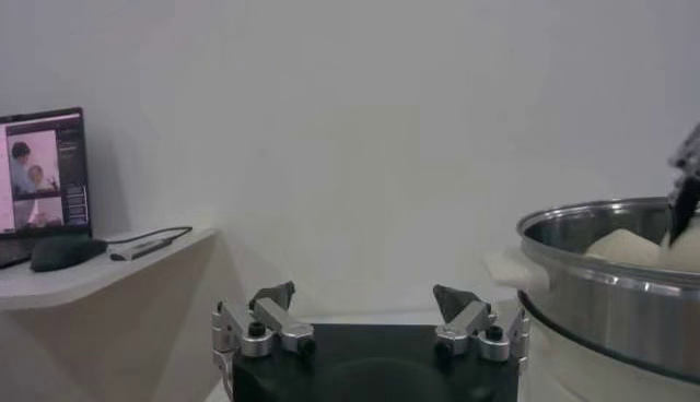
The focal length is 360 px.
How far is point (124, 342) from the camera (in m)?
0.802
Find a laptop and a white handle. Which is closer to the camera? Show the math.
Laptop: at (45, 210), depth ≈ 70.7 cm
White handle: at (516, 272), depth ≈ 32.0 cm
Compare the depths: 32.0 < 70.7
Answer: white handle
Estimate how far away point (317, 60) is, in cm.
66.2
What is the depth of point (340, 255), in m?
0.704
